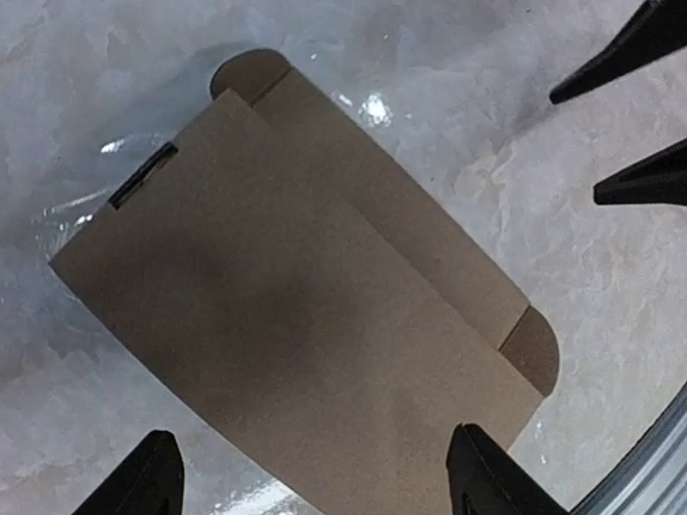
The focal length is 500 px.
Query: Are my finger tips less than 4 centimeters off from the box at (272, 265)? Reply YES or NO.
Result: NO
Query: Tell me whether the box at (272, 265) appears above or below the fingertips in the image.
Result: above
